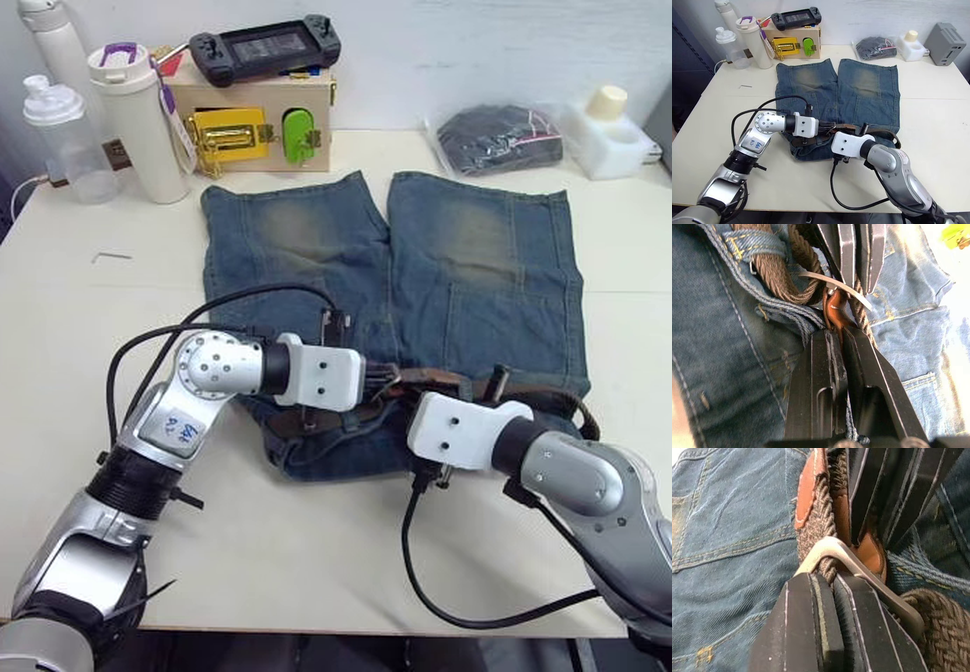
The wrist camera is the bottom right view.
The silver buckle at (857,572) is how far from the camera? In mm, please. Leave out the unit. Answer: 91
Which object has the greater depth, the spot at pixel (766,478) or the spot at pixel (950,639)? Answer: spot at pixel (766,478)
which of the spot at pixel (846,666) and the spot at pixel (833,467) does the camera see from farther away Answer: spot at pixel (833,467)
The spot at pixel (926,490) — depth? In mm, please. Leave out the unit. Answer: 113
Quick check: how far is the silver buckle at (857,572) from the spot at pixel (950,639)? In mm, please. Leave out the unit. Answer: 31
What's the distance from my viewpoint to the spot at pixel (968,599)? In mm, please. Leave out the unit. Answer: 108
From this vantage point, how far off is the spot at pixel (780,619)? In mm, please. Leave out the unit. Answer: 66
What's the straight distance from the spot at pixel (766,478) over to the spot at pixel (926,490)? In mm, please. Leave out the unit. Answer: 170
